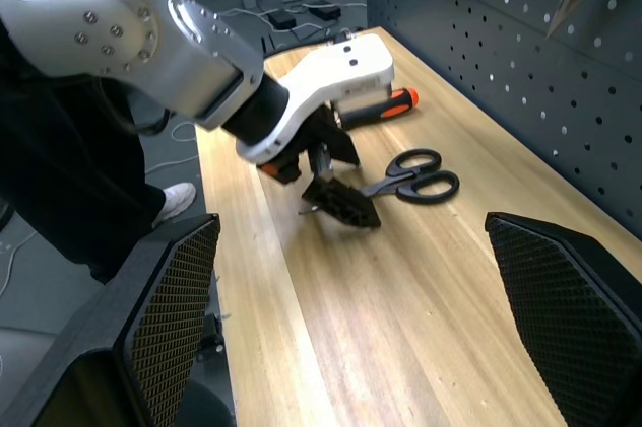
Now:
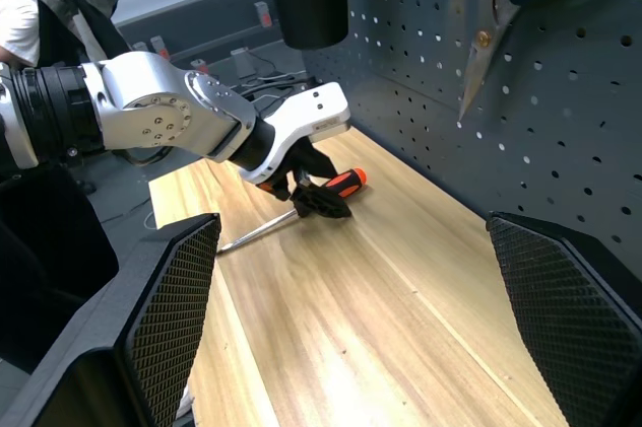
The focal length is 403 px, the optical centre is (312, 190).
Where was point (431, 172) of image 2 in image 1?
[489, 105]
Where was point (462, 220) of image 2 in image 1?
[516, 156]
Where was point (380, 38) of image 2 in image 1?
out of view
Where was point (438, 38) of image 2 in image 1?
out of view
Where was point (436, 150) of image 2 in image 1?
[501, 79]
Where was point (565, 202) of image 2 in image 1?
out of view
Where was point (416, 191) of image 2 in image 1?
[470, 122]
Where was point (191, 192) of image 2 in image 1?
hidden
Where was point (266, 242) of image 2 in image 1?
hidden
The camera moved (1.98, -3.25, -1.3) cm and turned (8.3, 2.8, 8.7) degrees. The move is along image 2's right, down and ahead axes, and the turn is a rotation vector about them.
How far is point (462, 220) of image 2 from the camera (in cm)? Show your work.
Same point in image 1: (516, 156)
Lens distortion: small
Without the rotation = (516, 156) rotated by (-8.3, -2.8, -8.7) degrees = (488, 186)
Shift in y = 186 - 220 = -34 px
Pixels from centre = 186 - 190 = -4 px
Depth = (focal length * move down - pixels from centre * move ahead) / shift = (403 * (-3.25) - (-4) * (-1.3)) / (-34) = (-1309.75 - 5.2) / (-34) = -1314.95 / (-34) = 38.7 cm
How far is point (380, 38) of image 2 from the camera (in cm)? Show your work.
Same point in image 1: out of view, so can't triangulate
Estimated depth: about 41.5 cm
